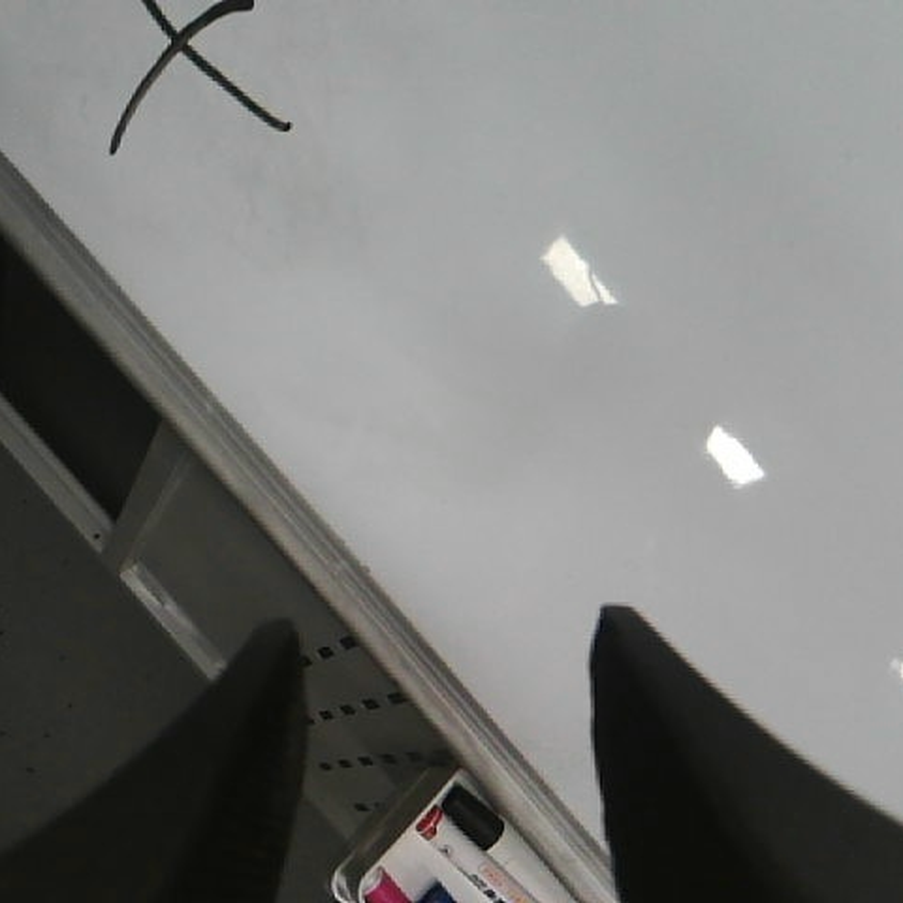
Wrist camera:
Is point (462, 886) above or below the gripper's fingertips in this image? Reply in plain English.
Point (462, 886) appears below the gripper's fingertips in the image.
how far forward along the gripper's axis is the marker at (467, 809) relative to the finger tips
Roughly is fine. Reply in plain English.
Along where the gripper points, the separation between its tips and the marker at (467, 809) is 0.27 m.
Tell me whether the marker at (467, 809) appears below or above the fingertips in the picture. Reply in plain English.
In the picture, the marker at (467, 809) is below the fingertips.
